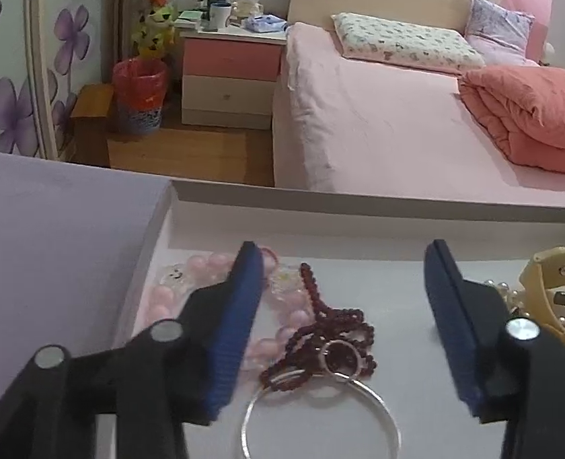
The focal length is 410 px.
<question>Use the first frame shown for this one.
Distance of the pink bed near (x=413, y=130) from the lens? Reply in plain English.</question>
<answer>The pink bed near (x=413, y=130) sits about 1.12 m away.</answer>
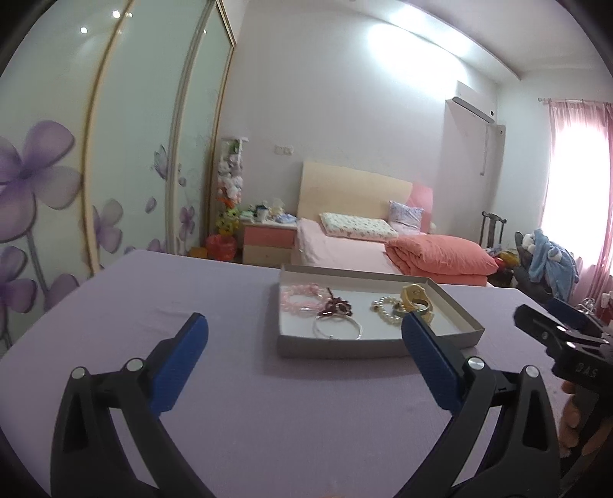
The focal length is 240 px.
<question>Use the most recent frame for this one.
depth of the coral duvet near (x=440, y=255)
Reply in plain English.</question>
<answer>Approximately 1.21 m.</answer>
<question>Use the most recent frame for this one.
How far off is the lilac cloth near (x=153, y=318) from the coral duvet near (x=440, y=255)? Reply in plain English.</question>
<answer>Straight line: 1.37 m.</answer>
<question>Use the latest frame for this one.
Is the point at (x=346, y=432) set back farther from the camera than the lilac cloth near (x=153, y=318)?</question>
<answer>no</answer>
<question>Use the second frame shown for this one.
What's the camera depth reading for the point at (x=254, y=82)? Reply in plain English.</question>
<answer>I'd say 1.84 m.</answer>
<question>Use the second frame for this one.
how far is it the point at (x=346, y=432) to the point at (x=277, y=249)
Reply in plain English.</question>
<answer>Straight line: 1.89 m.</answer>
